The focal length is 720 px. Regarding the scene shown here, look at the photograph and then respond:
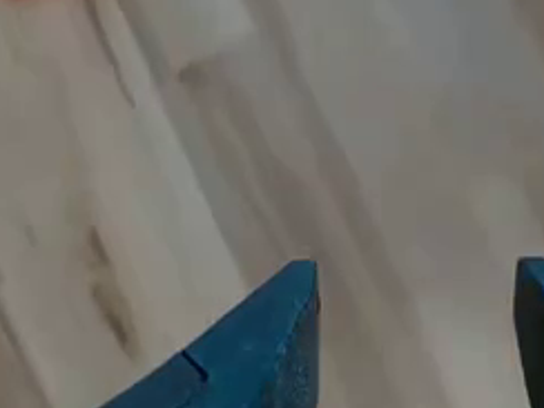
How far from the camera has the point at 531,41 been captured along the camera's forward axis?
9.32 inches

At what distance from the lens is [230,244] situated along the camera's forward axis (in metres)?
0.268

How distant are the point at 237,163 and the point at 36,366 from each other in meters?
0.111

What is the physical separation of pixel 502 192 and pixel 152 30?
0.466 feet

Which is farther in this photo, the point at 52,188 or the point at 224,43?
the point at 52,188

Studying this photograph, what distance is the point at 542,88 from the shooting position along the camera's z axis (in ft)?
0.775

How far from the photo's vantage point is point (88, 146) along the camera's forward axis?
283 millimetres

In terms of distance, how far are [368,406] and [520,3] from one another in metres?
0.150

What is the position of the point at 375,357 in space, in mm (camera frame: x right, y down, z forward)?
(37, 54, 254)

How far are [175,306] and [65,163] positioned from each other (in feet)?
0.226

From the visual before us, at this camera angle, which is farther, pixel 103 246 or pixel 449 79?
pixel 103 246

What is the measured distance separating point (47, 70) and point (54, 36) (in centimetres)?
1.3

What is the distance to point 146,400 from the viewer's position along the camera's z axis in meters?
0.067

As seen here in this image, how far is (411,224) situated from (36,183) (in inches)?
5.68

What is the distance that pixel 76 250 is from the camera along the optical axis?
0.285 meters

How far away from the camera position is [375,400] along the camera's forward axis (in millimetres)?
255

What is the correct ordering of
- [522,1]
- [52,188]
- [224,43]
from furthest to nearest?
[52,188] → [224,43] → [522,1]

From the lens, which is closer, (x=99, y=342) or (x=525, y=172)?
(x=525, y=172)

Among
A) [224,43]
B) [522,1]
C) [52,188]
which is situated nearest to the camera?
[522,1]

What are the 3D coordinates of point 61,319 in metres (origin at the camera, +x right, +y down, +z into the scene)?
(-0.078, 0.043, 0.287)

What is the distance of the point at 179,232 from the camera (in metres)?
0.273

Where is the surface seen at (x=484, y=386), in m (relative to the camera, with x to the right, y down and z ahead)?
(0.073, 0.063, 0.244)

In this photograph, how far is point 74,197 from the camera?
285mm
